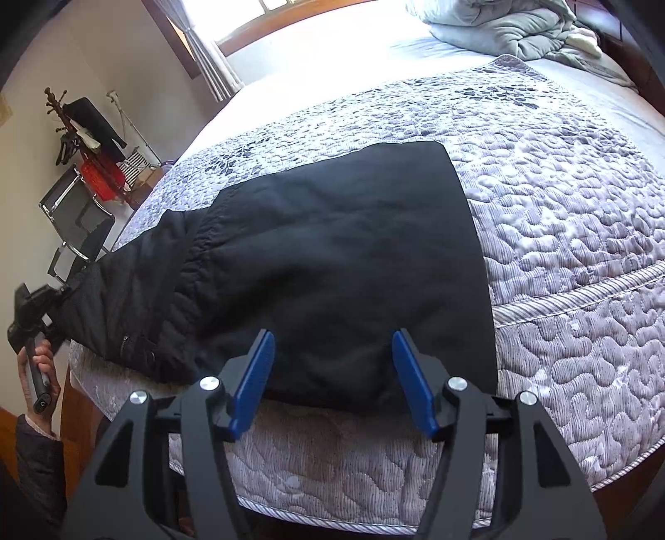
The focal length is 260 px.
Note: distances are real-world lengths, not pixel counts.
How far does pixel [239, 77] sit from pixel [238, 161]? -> That's roughly 72.2 inches.
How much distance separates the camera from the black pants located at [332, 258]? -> 6.1 inches.
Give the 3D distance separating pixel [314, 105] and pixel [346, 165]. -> ~22.2 inches
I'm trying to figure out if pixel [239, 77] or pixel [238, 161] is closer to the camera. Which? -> Pixel [238, 161] is in front.
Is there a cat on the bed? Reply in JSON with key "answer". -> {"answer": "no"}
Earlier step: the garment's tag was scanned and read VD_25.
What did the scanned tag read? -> It read VD_25
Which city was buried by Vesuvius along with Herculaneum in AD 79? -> Pompeii
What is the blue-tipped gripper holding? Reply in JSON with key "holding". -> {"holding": null}
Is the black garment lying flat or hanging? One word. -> Flat
